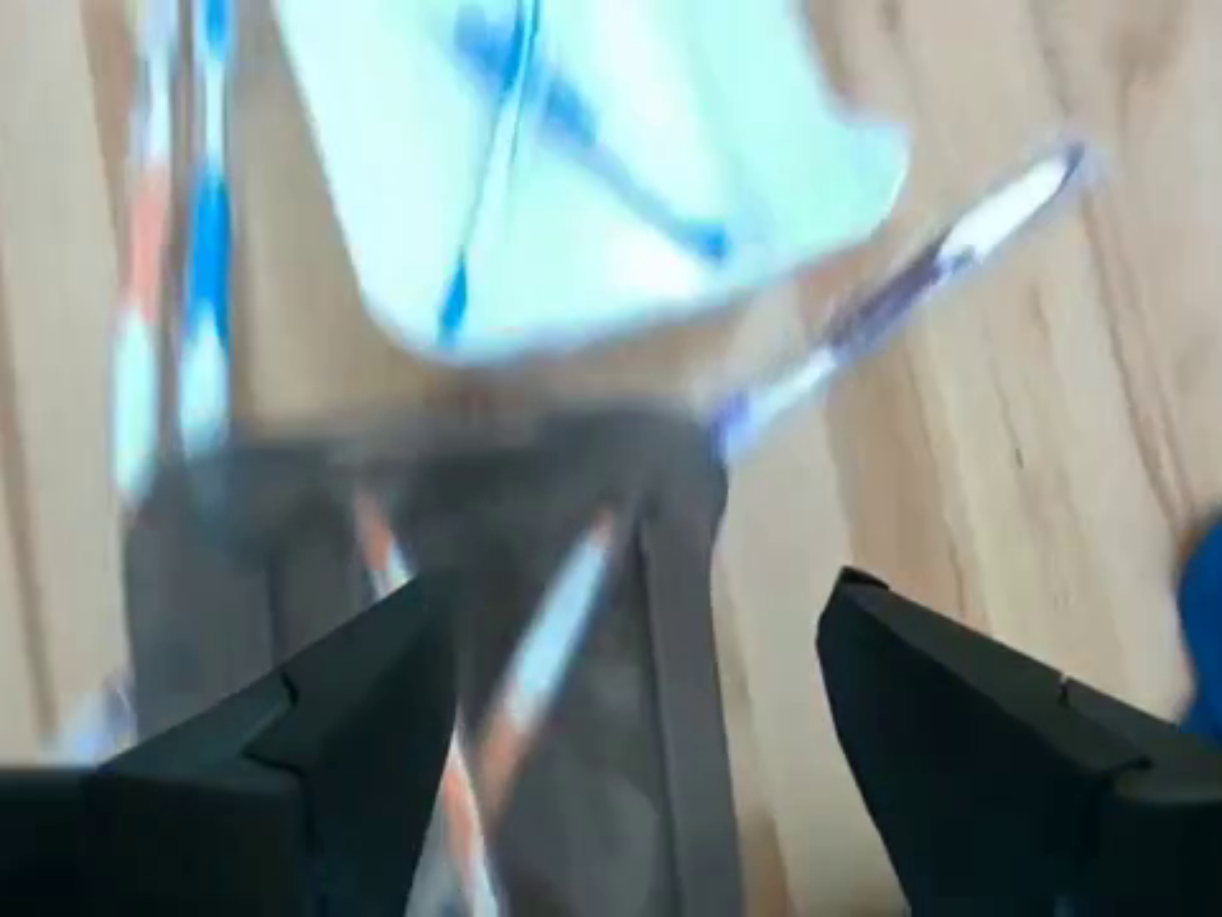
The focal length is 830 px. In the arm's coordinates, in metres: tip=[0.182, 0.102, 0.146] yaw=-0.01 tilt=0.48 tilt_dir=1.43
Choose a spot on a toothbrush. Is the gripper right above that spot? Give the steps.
Toothbrush: at (963, 245)
Going straight down, the gripper lands at: (562, 579)
Offset right in the picture ~ 0.140 m
Offset up in the picture ~ 0.116 m
Picture right, in the arm's axes = (cos(yaw), sin(yaw)) = (cos(-0.01), sin(-0.01)) = (1.000, -0.010)
Picture up, in the arm's axes = (-sin(yaw), cos(yaw)) = (0.010, 1.000)
Move = offset right * picture right + offset up * picture up = 0.140 * (1.000, -0.010) + 0.116 * (0.010, 1.000) = (0.141, 0.115) m
Goal = tip + move = (0.182, 0.102) + (0.141, 0.115) = (0.323, 0.217) m
Length of the move = sqrt(0.141**2 + 0.115**2) = 0.182 m
Lined up (within 0.02 m)? 0.182 >= 0.02, so no
